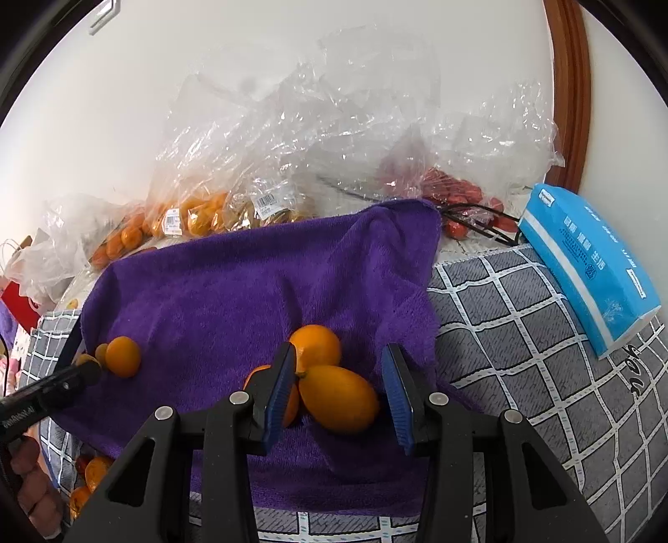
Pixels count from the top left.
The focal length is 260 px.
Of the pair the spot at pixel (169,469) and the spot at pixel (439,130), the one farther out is the spot at pixel (439,130).
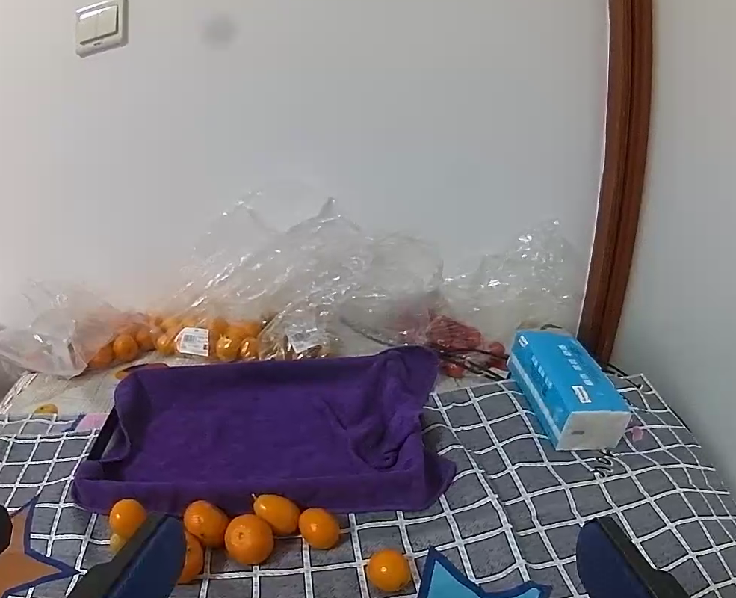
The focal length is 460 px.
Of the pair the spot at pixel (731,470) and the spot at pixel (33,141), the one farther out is the spot at pixel (33,141).
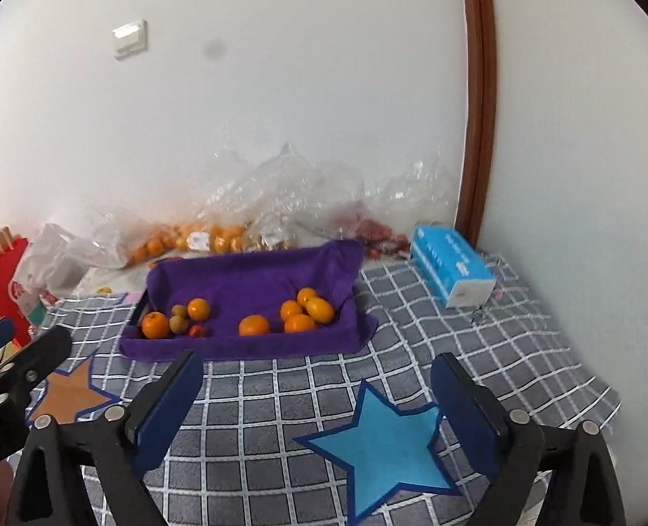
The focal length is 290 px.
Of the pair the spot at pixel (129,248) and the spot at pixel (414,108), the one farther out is the spot at pixel (414,108).
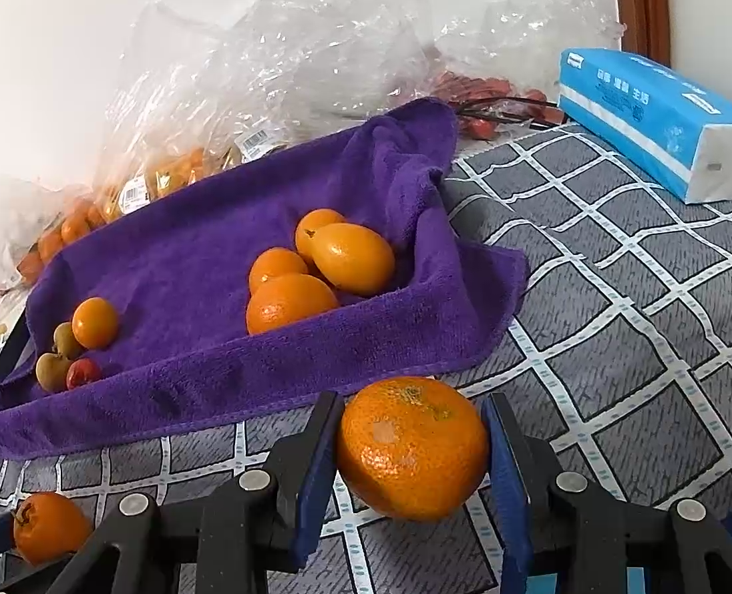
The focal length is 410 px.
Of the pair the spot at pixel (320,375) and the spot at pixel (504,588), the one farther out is the spot at pixel (320,375).
